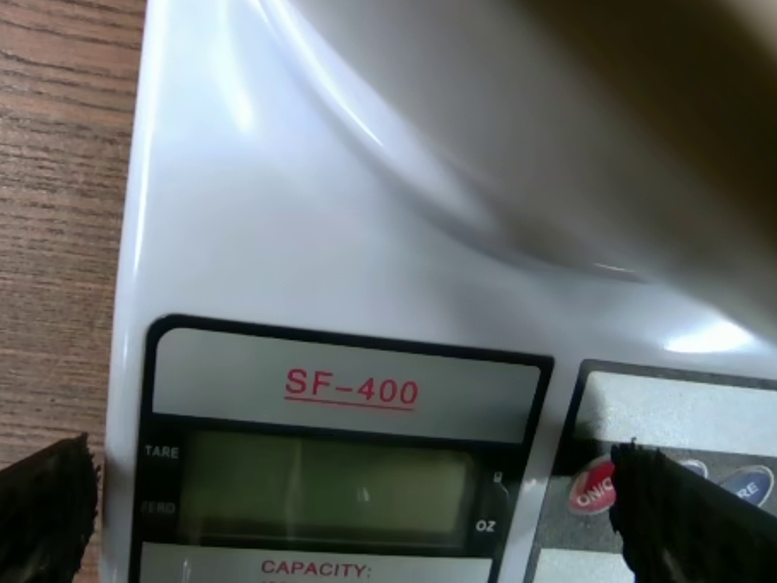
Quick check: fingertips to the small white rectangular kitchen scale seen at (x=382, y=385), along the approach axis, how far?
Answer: 0.6 centimeters
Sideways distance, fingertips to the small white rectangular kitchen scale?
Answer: 0.4 centimeters right
